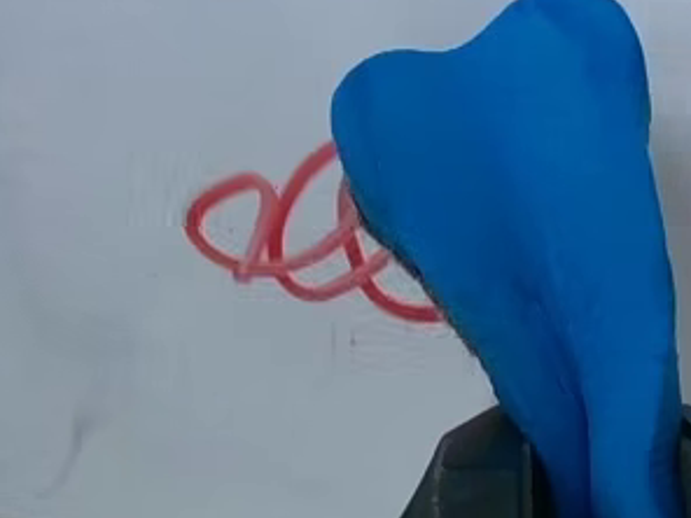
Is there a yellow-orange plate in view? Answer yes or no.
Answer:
no
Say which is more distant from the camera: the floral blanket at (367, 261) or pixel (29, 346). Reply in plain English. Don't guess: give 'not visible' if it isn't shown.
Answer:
not visible
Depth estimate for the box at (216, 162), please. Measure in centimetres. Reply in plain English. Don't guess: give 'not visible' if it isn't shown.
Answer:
not visible
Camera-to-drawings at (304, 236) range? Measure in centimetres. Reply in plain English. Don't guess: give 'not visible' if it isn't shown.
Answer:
It's 15.7 cm away.
